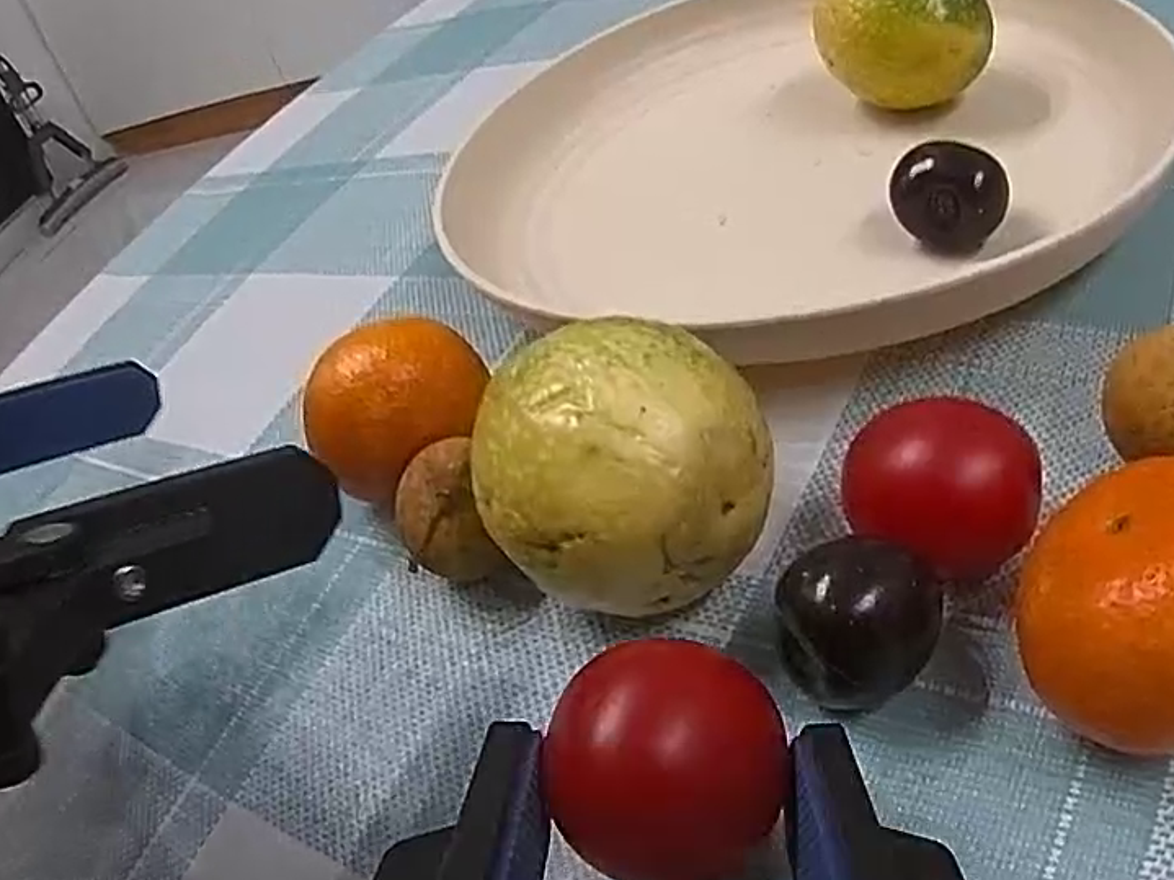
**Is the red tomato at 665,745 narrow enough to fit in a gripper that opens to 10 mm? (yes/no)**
no

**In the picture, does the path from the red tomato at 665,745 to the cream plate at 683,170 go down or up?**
up

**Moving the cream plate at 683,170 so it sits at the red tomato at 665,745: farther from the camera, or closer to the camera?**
closer

